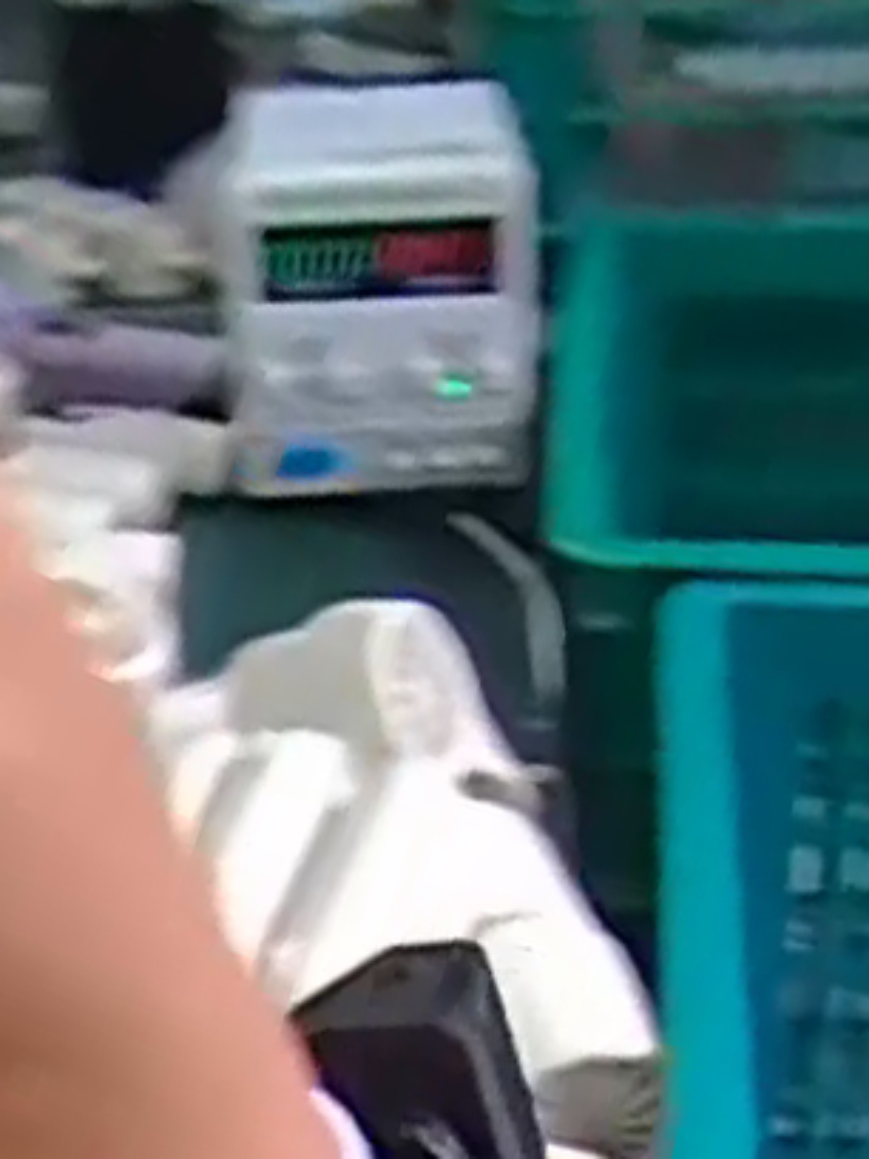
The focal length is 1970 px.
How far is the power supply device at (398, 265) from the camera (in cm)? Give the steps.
Edges: (377, 86), (377, 492)
Real size: about 19.2 cm
Size in the image = 492 - 86 = 406 px
Depth = focal length * real size / size in the image = 1970 * 19.2 / 406 = 93.2 cm
